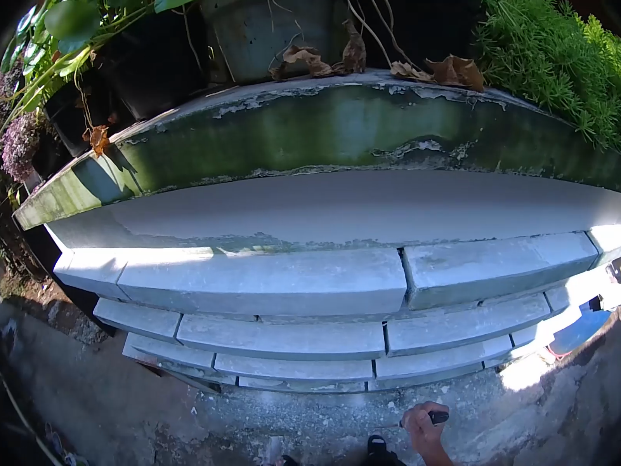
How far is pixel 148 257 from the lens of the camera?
0.458 meters

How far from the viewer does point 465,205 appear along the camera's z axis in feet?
1.203

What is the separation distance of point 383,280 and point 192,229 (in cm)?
34.6

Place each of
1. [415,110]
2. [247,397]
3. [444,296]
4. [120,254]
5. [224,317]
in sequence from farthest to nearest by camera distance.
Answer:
[247,397] → [224,317] → [120,254] → [444,296] → [415,110]

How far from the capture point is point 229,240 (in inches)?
16.15

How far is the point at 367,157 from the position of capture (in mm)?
193

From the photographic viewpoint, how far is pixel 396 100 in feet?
0.507

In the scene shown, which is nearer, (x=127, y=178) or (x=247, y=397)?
(x=127, y=178)

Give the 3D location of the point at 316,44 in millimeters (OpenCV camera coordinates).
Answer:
(4, -206, 201)

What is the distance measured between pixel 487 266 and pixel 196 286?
51.5 centimetres

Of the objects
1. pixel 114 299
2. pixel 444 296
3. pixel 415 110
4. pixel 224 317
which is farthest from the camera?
pixel 114 299

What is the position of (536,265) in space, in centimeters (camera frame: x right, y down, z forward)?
(43.4, 6.2, 29.9)

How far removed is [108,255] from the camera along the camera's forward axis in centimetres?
48.7

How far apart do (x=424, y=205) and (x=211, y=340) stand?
0.624 metres

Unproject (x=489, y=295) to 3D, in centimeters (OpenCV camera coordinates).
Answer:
(34.3, 12.1, 35.3)

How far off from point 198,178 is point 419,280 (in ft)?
1.093

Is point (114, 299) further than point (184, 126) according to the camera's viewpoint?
Yes

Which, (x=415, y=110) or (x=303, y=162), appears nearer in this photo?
(x=415, y=110)

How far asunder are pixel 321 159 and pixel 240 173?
0.076m

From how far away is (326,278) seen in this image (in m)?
0.368

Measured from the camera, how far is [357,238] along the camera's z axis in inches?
15.41

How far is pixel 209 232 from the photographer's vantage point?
407 mm

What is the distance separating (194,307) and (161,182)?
0.949 ft
